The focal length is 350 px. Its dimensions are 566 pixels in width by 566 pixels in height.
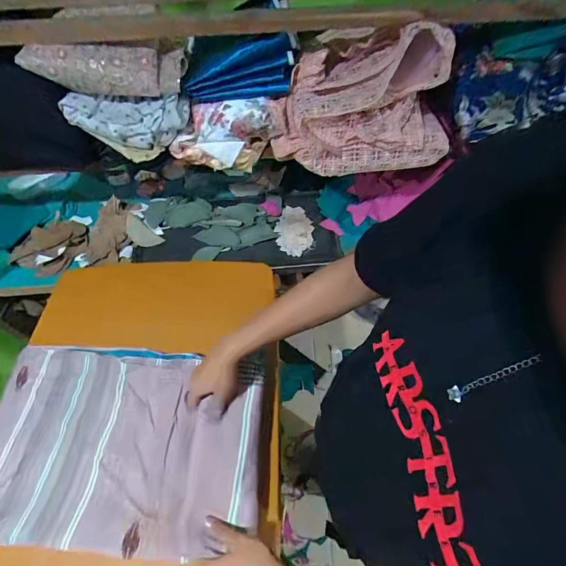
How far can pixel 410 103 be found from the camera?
0.624m

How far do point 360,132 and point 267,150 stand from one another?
0.189m

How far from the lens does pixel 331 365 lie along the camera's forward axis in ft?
4.397

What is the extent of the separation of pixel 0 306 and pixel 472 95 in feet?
4.281

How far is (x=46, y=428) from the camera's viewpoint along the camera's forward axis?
594mm

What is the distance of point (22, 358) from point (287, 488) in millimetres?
881

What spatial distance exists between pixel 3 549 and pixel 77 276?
476 millimetres

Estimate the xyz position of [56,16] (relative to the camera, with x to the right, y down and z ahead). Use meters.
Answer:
(-0.380, -0.447, 0.582)

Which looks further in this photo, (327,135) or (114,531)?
(327,135)

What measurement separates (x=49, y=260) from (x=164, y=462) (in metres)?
0.602

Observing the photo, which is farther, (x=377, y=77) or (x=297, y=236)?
(x=297, y=236)

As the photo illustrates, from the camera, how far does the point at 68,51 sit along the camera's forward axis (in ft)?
1.697

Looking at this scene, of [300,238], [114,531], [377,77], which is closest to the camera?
[114,531]

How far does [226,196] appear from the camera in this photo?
97.7 centimetres

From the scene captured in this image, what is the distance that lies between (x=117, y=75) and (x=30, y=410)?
1.920 ft

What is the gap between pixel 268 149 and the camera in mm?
707

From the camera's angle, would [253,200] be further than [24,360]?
Yes

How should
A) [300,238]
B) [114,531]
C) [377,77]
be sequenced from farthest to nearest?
[300,238], [377,77], [114,531]

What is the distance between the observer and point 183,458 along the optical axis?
0.559m

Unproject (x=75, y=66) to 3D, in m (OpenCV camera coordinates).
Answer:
(-0.318, -0.332, 0.532)

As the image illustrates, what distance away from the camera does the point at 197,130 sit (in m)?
0.676

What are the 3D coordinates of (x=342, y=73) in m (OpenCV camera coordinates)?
(0.107, -0.375, 0.619)

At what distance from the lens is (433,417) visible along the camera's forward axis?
228mm
